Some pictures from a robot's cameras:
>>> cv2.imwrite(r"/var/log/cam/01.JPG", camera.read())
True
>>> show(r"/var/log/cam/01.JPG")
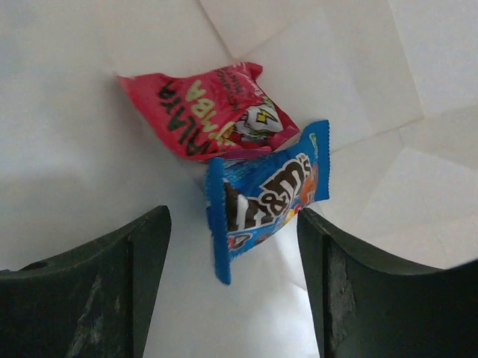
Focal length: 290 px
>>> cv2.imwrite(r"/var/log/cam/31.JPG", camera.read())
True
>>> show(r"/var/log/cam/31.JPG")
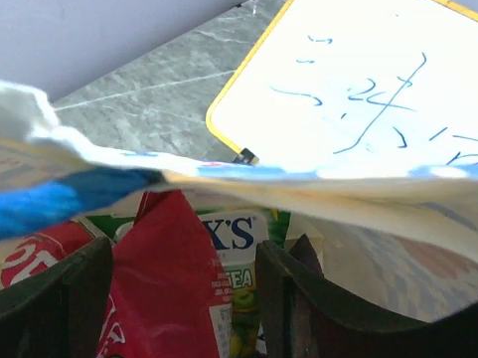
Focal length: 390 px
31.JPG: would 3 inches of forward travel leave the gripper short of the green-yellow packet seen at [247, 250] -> no
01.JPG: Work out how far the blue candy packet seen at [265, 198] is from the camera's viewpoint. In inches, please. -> About 6.2 inches.
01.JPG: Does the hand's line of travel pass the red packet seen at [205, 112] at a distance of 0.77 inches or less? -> no
